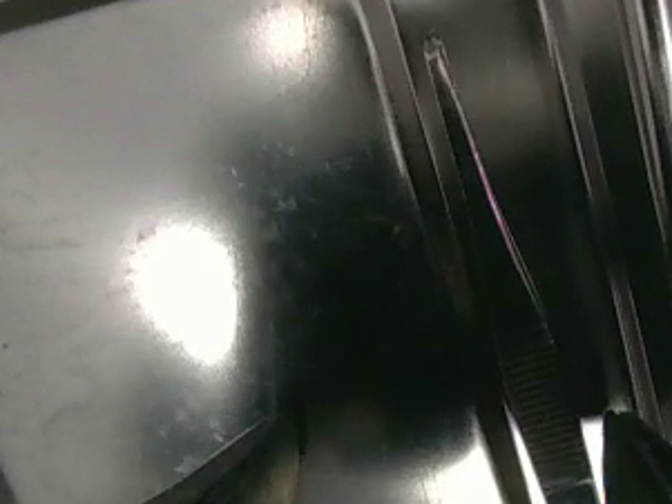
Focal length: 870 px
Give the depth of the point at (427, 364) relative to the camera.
I'd estimate 15.3 cm.
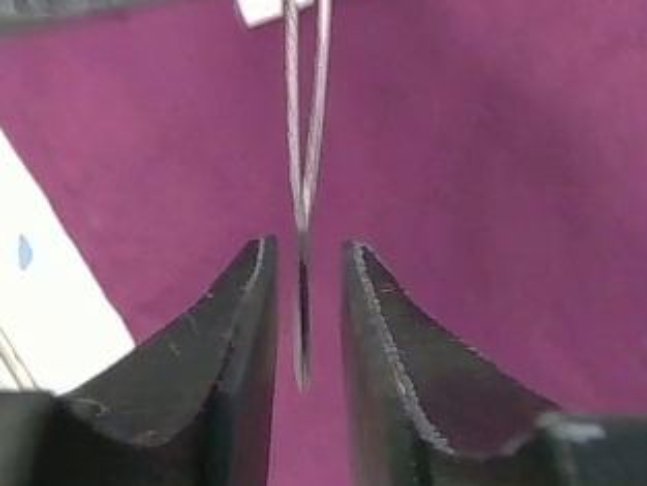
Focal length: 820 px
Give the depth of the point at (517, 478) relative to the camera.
I'd estimate 3.6 cm.
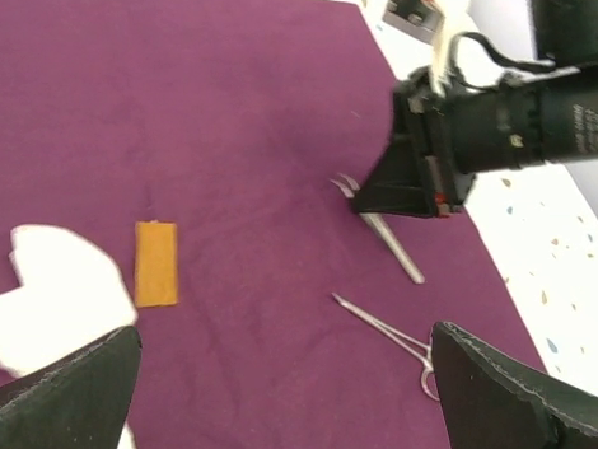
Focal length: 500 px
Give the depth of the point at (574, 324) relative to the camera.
I'd estimate 51.1 cm.
